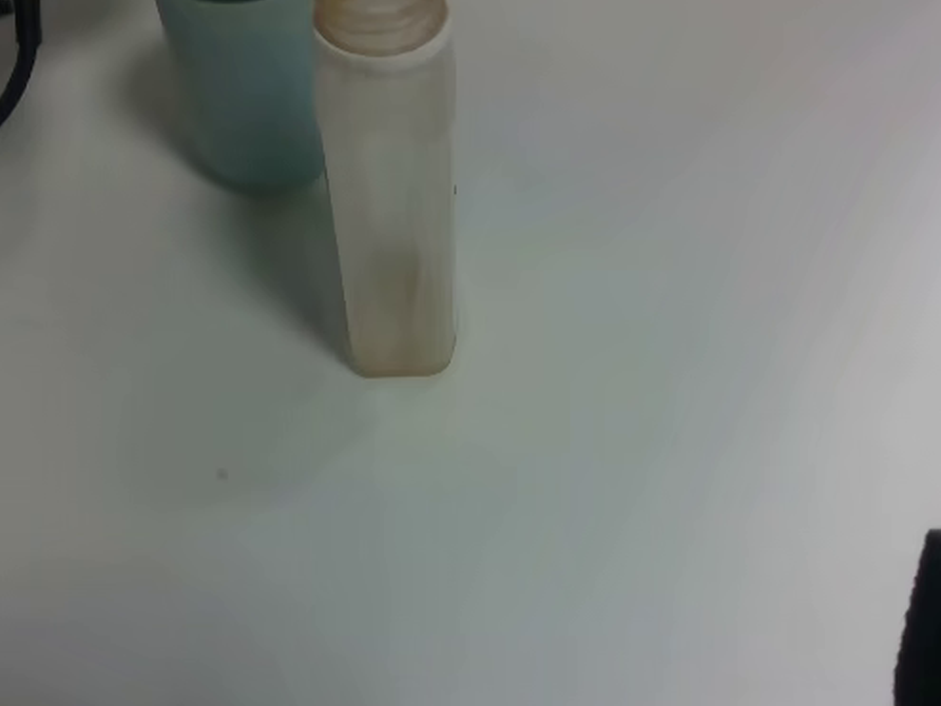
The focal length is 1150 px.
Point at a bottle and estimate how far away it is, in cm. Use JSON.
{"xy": [384, 56], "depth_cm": 30.6}
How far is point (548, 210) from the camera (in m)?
0.46
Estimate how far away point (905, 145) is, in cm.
48.3
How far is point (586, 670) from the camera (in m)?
0.34
